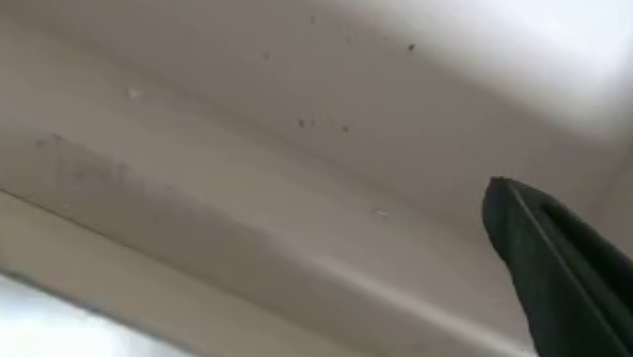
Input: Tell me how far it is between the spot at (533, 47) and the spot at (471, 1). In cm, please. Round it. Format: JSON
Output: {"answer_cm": 3}
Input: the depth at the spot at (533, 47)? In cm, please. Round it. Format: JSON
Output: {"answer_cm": 30}
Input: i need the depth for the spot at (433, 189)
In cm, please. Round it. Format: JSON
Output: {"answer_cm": 31}
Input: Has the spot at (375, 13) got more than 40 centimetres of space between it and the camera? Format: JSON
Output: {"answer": false}
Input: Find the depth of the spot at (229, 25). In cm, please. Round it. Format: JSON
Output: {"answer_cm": 28}
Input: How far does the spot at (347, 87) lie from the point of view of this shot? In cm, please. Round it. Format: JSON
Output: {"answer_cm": 30}
